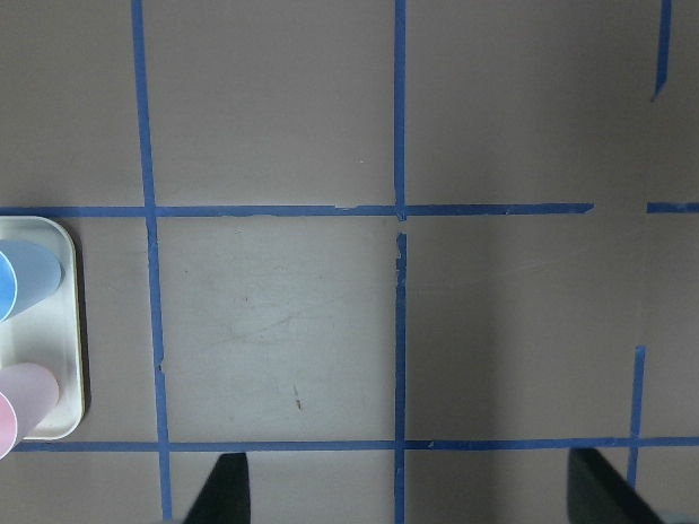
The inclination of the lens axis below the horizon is 83°.
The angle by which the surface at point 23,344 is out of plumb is 90°.
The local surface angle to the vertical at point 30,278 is 7°.
